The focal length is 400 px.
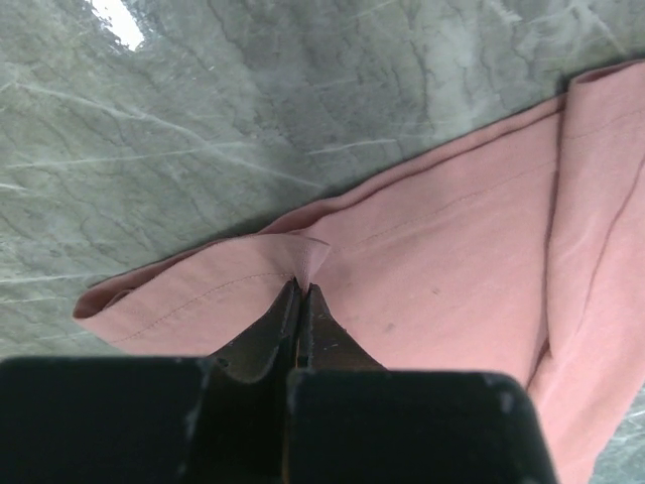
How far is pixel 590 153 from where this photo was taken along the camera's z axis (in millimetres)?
147

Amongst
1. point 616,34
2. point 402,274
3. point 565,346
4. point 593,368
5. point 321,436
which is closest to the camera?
point 321,436

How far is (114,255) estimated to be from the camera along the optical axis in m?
0.155

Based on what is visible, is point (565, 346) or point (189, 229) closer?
point (189, 229)

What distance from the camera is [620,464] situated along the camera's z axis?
45.3cm

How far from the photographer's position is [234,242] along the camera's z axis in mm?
155

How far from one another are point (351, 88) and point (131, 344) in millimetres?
150

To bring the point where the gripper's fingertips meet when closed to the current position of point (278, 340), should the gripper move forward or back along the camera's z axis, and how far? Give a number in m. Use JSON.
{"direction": "back", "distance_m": 0.059}

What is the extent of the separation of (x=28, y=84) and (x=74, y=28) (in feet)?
0.073

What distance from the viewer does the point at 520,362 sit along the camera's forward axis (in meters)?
0.254

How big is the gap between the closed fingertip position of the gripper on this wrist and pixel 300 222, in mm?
27

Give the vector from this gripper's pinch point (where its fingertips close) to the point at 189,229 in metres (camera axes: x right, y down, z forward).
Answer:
(-0.045, -0.024, 0.003)

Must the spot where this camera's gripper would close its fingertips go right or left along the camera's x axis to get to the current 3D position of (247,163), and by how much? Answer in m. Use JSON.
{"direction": "left", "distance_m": 0.020}

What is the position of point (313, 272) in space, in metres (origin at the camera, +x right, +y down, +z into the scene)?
(-0.003, 0.011, 0.158)

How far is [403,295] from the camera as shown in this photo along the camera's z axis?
0.194 meters

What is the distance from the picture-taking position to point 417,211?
0.523ft

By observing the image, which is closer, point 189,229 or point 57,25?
point 57,25

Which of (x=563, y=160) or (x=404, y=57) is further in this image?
(x=563, y=160)

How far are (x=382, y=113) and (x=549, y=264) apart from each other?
0.122 m

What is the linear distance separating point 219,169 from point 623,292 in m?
0.228

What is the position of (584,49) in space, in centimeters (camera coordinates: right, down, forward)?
(8.5, -6.3, 12.7)

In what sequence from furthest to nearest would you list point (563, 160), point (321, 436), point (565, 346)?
1. point (565, 346)
2. point (563, 160)
3. point (321, 436)

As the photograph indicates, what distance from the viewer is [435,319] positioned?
21.0 cm

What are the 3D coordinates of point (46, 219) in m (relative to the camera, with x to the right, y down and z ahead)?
(-0.099, -0.009, 0.141)

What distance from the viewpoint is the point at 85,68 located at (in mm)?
110

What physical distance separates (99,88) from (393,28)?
8.8cm

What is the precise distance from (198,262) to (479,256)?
126mm
